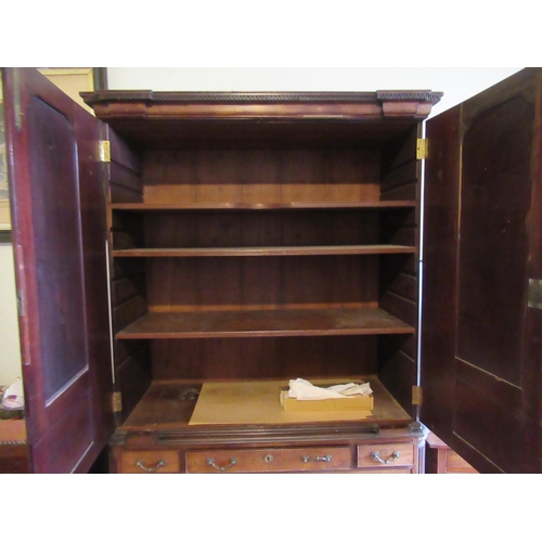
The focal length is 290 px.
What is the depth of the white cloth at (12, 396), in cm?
125.1
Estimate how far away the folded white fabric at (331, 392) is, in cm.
122.4
